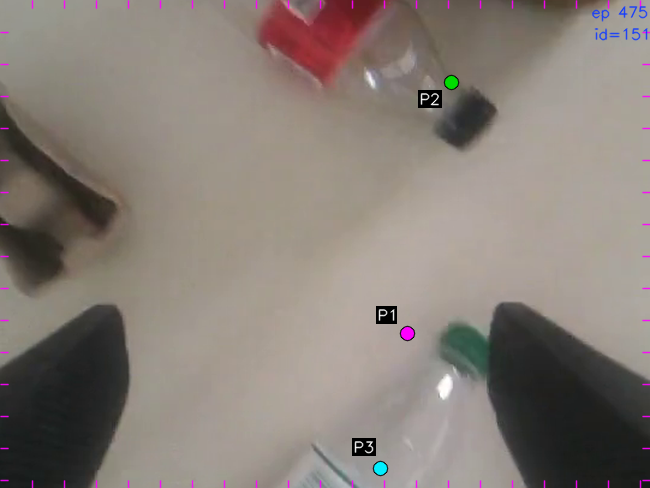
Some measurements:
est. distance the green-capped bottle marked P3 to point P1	7.6 cm
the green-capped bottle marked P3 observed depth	33.6 cm
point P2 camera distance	32.6 cm
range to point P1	34.2 cm
